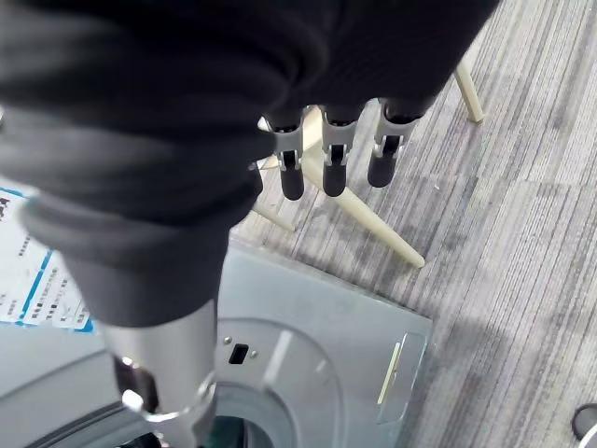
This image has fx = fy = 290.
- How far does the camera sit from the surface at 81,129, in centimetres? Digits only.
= 4
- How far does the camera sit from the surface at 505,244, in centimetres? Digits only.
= 48
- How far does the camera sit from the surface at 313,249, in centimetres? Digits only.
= 73
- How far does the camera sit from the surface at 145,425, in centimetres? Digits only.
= 22
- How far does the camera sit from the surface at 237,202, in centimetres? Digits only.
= 6
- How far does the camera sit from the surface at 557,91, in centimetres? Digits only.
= 51
